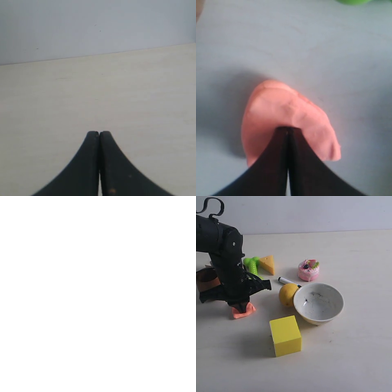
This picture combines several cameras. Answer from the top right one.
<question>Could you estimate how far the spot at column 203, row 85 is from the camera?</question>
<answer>11.5 cm</answer>
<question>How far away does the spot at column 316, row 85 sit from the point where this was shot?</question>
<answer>11.6 cm</answer>
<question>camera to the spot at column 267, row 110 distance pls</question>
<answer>10.8 cm</answer>
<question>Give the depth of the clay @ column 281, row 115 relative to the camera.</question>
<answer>10.9 cm</answer>
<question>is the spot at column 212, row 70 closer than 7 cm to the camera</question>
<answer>no</answer>
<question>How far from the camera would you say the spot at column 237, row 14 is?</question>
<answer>10.2 cm</answer>
